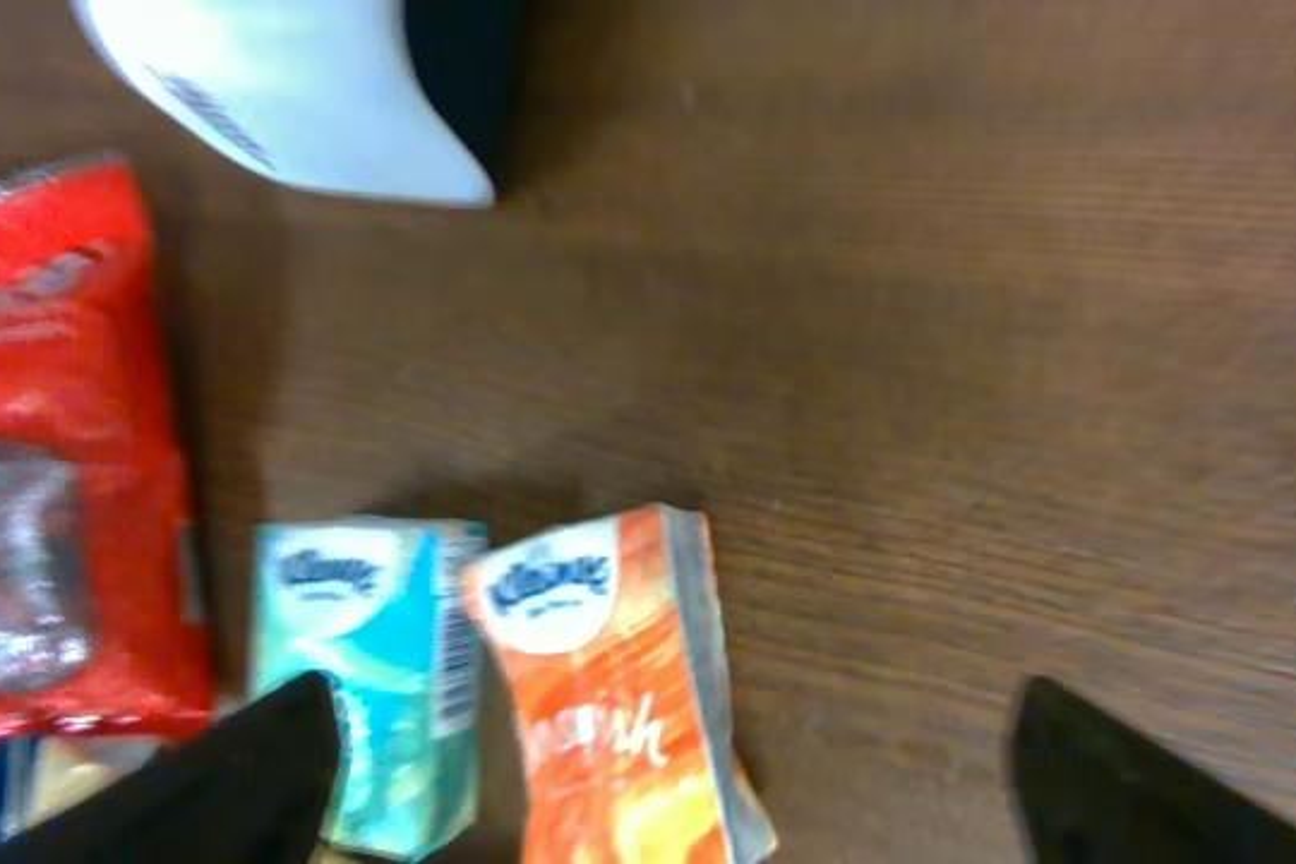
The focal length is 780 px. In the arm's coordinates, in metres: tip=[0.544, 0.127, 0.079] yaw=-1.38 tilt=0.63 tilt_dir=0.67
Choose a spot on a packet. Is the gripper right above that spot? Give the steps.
Packet: pixel (58, 632)
Where the gripper would land: (793, 629)
Gap right in the image ≈ -0.190 m
Gap up in the image ≈ -0.007 m
Image right, in the arm's axes = (cos(yaw), sin(yaw)) = (cos(-1.38), sin(-1.38)) = (0.190, -0.982)
Image up, in the arm's axes = (-sin(yaw), cos(yaw)) = (0.982, 0.190)
Move = gap right × image right + gap up × image up = -0.190 × (0.190, -0.982) + (-0.007) × (0.982, 0.190) = (-0.043, 0.185) m
Goal = tip + move = (0.544, 0.127) + (-0.043, 0.185) = (0.501, 0.312) m
Distance to move = √((-0.043)² + 0.185²) = 0.190 m
Lined up (within 0.02 m)? 0.190 ≥ 0.02, so no
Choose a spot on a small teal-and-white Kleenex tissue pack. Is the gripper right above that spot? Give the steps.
Small teal-and-white Kleenex tissue pack: pixel (361, 620)
Where the gripper would land: (793, 629)
Gap right in the image ≈ -0.093 m
Gap up in the image ≈ 0.001 m
Image right, in the arm's axes = (cos(yaw), sin(yaw)) = (cos(-1.38), sin(-1.38)) = (0.190, -0.982)
Image up, in the arm's axes = (-sin(yaw), cos(yaw)) = (0.982, 0.190)
Move = gap right × image right + gap up × image up = -0.093 × (0.190, -0.982) + 0.001 × (0.982, 0.190) = (-0.017, 0.092) m
Goal = tip + move = (0.544, 0.127) + (-0.017, 0.092) = (0.527, 0.219) m
Distance to move = √((-0.017)² + 0.092²) = 0.094 m
Lined up (within 0.02 m)? 0.094 ≥ 0.02, so no
